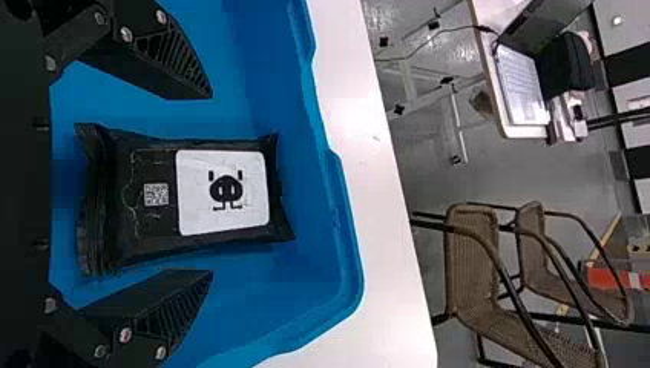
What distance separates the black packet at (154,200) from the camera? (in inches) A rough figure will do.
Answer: 8 in
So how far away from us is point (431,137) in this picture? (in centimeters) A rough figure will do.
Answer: 205 cm
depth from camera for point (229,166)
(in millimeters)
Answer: 231 mm
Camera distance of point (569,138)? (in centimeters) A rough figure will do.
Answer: 138 cm
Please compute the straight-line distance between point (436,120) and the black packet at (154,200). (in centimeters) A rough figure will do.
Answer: 213 cm
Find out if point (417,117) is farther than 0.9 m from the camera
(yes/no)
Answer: yes
